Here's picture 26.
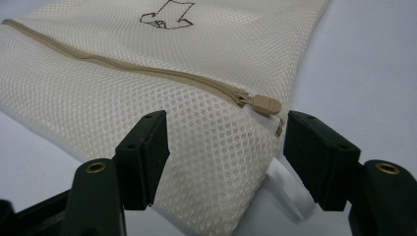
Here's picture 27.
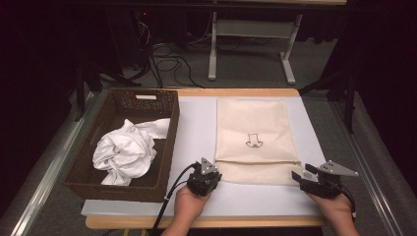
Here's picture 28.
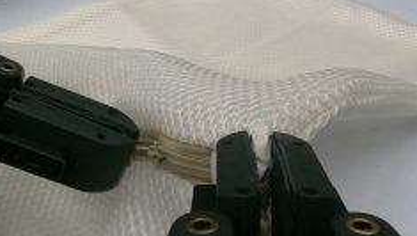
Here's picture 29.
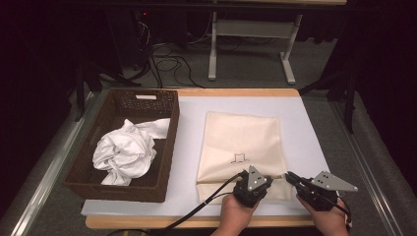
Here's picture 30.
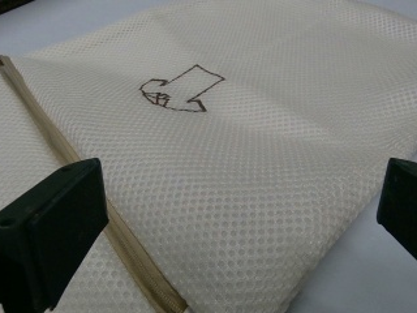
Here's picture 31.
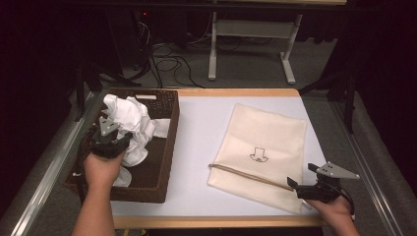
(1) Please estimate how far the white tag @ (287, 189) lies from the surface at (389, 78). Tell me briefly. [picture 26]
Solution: The distance is about 5 inches.
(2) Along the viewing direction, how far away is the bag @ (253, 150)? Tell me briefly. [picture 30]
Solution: About 7 inches.
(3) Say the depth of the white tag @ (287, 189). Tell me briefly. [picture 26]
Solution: Its depth is about 5 inches.
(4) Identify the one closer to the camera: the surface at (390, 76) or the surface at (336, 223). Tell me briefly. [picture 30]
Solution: That would be the surface at (336, 223).
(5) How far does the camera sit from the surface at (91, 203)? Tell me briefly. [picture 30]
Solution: Approximately 3 inches.
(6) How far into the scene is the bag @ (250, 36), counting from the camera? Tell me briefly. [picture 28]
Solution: 13 inches from the camera.
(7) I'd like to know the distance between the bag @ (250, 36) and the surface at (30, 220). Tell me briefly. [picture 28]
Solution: 9 inches
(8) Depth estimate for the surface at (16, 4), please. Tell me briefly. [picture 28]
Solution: I'd estimate 15 inches.
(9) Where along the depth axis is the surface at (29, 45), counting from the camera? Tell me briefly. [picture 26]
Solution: The camera is 8 inches from the surface at (29, 45).
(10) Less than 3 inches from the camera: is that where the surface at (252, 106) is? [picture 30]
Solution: no
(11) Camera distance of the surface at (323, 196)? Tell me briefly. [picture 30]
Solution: About 5 inches from the camera.
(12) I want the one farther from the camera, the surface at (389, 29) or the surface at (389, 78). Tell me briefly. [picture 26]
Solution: The surface at (389, 29) is the more distant one.
